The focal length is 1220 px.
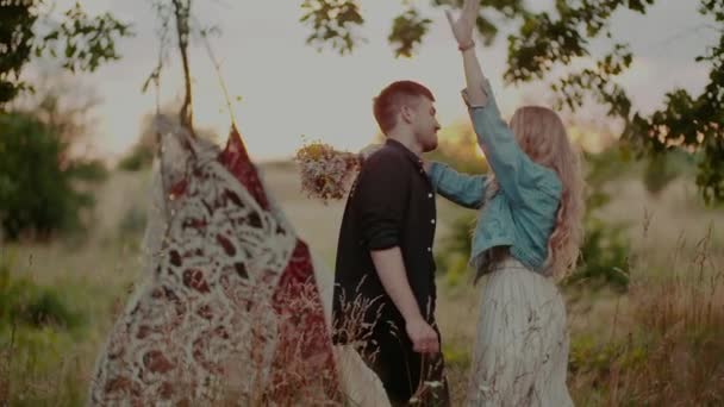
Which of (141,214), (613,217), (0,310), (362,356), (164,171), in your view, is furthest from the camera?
(141,214)

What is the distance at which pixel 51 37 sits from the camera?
671 cm

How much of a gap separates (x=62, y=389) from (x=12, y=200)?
14.5m

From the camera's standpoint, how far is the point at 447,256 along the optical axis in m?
16.1

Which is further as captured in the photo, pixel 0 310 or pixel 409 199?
pixel 0 310

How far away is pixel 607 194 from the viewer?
13.6 m

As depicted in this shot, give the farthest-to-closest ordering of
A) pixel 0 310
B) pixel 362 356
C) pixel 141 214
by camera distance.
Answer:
pixel 141 214
pixel 0 310
pixel 362 356

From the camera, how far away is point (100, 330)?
40.3ft

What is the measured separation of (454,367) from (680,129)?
187 centimetres

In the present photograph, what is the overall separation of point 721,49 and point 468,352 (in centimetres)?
306

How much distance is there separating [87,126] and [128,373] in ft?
51.9

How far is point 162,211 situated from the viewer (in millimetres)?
6410

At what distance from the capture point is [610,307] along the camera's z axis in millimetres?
12867

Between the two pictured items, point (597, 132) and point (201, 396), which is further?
point (597, 132)

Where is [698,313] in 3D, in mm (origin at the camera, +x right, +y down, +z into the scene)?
(1829, 599, 6641)

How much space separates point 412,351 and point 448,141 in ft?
40.9

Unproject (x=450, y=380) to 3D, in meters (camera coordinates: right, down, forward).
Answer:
(0.46, 0.92, 6.36)

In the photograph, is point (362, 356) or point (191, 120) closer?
point (362, 356)

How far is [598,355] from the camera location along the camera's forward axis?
7.76 meters

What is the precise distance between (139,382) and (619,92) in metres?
3.26

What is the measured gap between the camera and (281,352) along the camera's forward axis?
16.1 ft

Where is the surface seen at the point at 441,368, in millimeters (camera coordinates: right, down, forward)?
(321, 669, 4953)

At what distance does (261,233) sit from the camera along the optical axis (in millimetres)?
6398
